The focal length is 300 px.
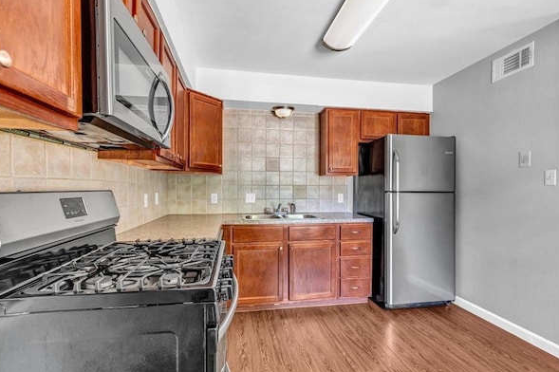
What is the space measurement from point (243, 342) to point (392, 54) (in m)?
2.70

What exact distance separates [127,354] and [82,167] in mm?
990

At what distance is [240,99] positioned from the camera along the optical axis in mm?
3030

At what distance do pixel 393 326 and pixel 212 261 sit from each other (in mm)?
2023

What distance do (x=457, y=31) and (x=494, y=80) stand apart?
0.66 metres

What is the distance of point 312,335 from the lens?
91.5 inches

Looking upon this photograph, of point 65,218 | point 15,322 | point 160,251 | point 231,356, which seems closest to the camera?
point 15,322

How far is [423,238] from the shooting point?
114 inches

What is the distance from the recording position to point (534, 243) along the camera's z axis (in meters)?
2.21

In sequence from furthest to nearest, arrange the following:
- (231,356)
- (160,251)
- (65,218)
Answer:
1. (231,356)
2. (160,251)
3. (65,218)

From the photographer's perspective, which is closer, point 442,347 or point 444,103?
point 442,347

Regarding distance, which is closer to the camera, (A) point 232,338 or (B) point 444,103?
(A) point 232,338

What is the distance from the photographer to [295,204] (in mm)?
3476

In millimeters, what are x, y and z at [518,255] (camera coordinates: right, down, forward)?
(1901, 555, 2339)

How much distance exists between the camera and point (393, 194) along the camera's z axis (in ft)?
9.33

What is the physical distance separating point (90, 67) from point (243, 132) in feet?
8.49

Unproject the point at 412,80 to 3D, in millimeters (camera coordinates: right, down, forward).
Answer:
(1455, -1157, 3264)

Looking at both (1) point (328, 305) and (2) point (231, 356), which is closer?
(2) point (231, 356)

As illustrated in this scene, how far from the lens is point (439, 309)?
2.86 metres

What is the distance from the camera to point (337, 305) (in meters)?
2.94

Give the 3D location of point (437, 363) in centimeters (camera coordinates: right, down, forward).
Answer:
(105, 118, 195)

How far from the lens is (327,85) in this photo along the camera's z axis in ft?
10.5

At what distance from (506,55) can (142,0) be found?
278 cm
